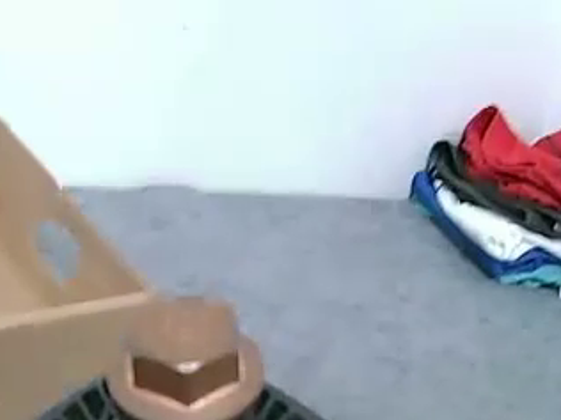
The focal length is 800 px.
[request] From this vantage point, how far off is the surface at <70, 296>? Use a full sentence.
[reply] Relative to the camera, the surface at <70, 296> sits at a depth of 42.4 cm.
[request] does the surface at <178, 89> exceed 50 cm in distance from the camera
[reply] Yep
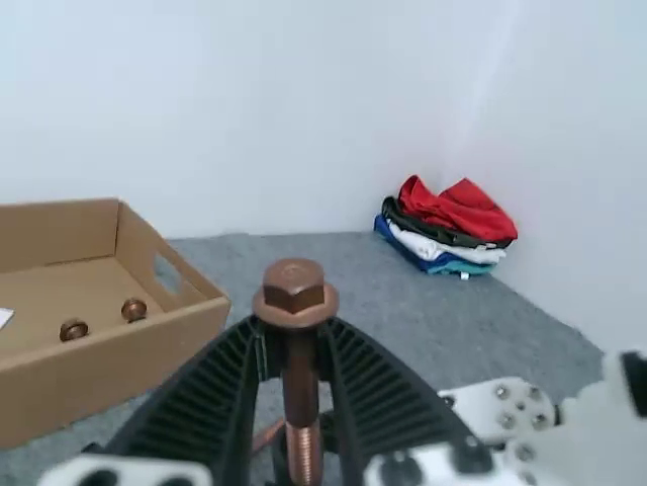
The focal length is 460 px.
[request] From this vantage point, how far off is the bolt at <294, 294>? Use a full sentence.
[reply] Relative to the camera, the bolt at <294, 294> sits at a depth of 11.1 cm.
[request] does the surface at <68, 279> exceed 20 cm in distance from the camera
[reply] Yep
